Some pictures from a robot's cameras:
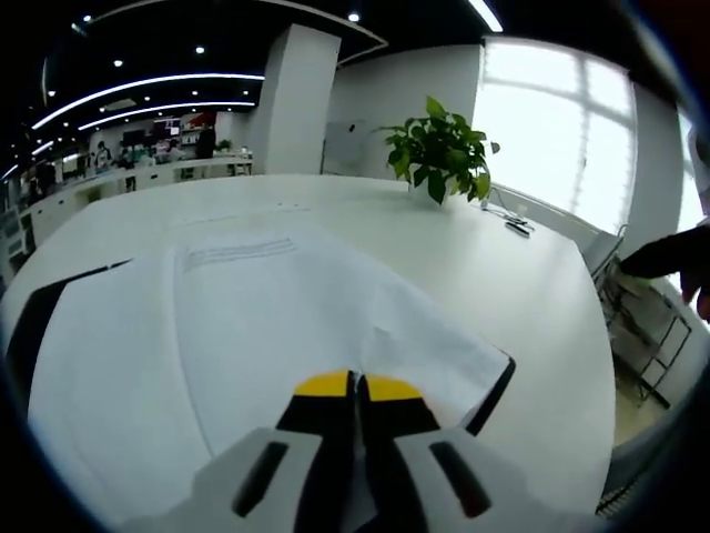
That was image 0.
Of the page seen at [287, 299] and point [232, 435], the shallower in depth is point [232, 435].
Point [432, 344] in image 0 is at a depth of 14.2 cm.
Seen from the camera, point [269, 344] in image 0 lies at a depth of 12.7 cm.
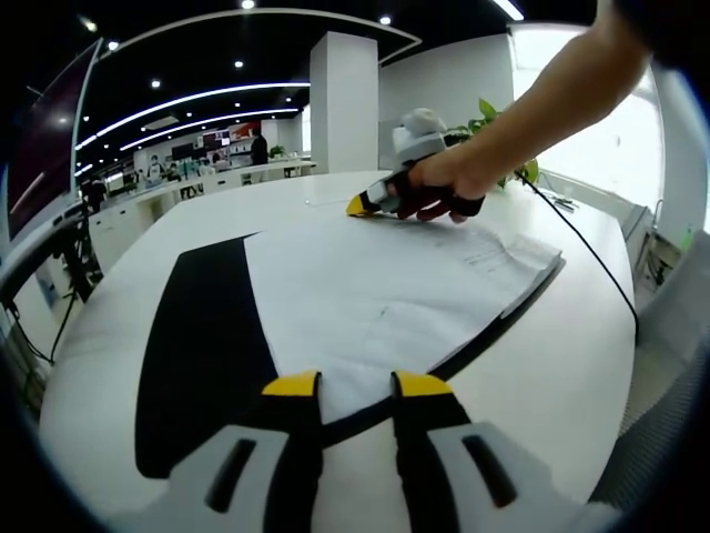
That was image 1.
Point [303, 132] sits 573.3 cm from the camera.
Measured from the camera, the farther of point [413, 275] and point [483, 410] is point [413, 275].
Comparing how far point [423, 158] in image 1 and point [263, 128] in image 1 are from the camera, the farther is point [263, 128] in image 1.
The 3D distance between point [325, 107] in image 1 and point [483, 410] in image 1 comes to 303.6 cm.
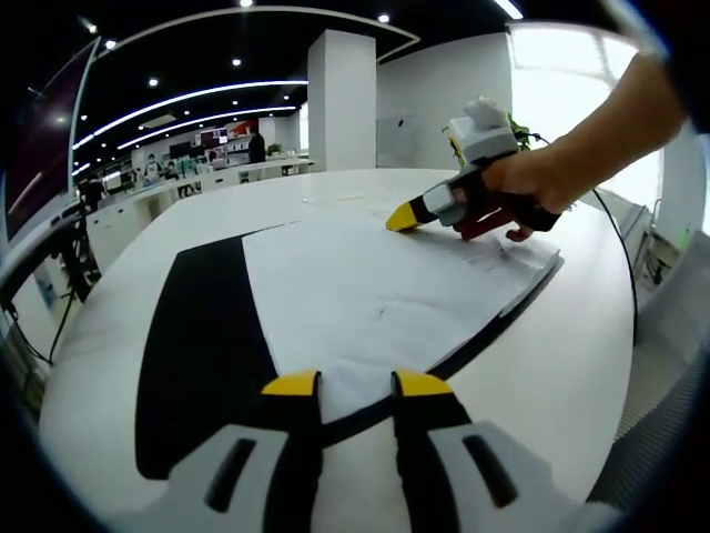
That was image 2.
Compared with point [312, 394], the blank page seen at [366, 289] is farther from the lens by 10.7 cm.
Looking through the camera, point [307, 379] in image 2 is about 9.9 cm away.
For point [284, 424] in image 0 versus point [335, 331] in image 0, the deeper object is point [335, 331] in image 0.
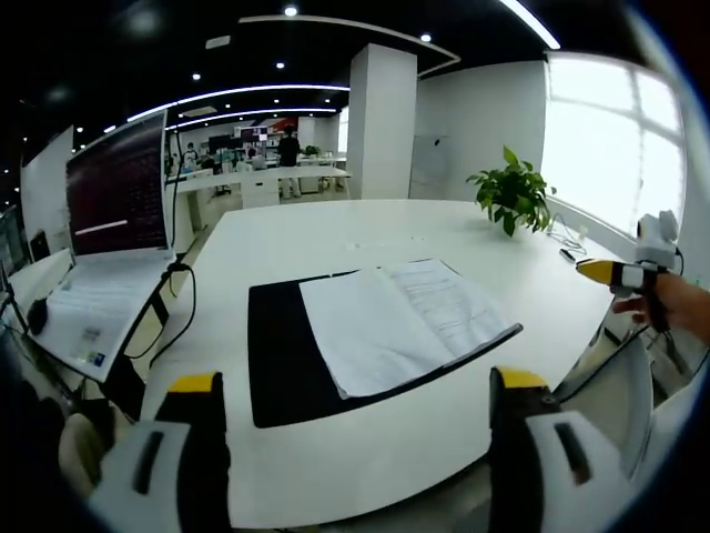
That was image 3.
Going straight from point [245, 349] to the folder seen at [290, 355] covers 7.6 cm.
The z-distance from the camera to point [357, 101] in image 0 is 293.6 cm.
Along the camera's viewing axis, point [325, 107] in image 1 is 233.2 cm out.
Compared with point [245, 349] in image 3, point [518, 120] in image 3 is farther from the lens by 151.7 cm.
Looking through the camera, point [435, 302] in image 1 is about 17.3 cm away.
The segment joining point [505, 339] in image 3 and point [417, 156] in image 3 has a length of 375.6 cm.
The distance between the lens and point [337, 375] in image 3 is 29.6 cm.
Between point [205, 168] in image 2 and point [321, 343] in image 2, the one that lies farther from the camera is point [205, 168] in image 2.
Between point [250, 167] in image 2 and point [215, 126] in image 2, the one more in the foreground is point [250, 167] in image 2.
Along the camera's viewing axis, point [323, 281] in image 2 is 20.6 cm out.
